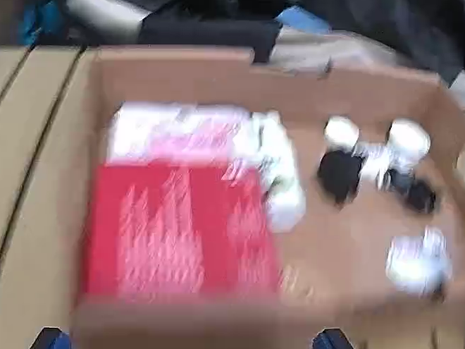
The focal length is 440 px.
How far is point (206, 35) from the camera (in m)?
0.47
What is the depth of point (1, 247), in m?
0.27
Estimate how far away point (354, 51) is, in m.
0.46
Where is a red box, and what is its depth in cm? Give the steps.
Pixel: (167, 230)
Edge pixels: (89, 231), (269, 231)
Size in pixels = 269 − 89 = 180 px
Real size ≈ 10.3 cm
Depth = focal length × real size / size in pixels = 440 × 10.3 / 180 = 25.2 cm
